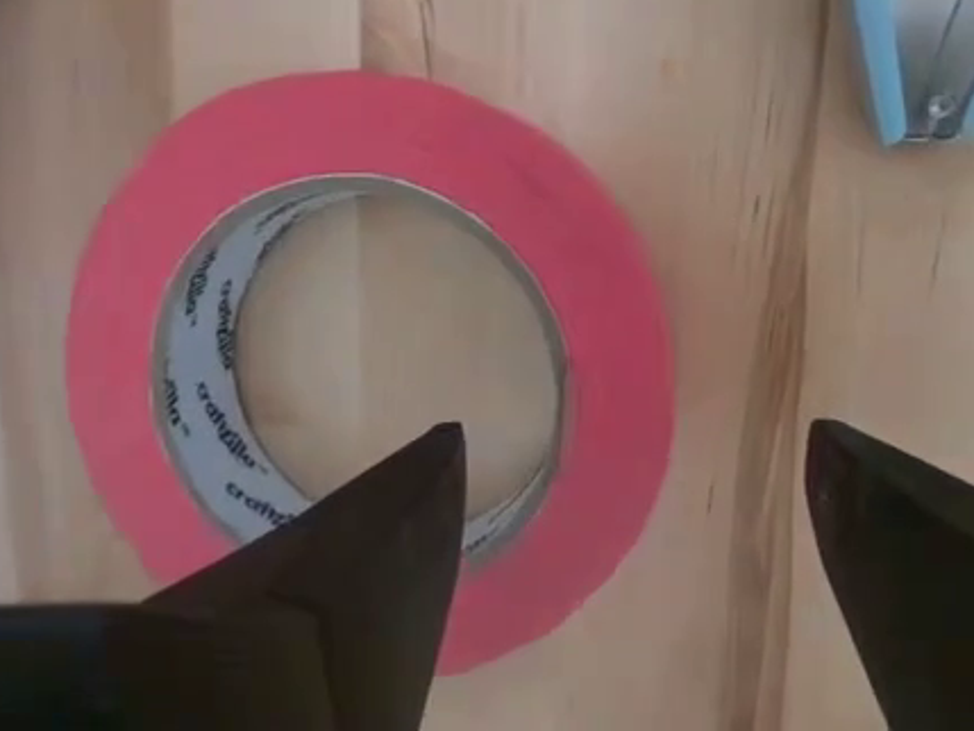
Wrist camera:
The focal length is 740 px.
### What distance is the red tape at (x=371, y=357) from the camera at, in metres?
Approximately 0.161 metres.

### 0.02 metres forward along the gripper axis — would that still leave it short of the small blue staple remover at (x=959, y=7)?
Yes

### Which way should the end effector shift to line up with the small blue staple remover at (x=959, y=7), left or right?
Should be right.

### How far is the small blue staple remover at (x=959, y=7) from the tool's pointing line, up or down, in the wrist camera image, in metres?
About 0.063 metres up.

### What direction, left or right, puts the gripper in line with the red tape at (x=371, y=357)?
Going by the photo, left.

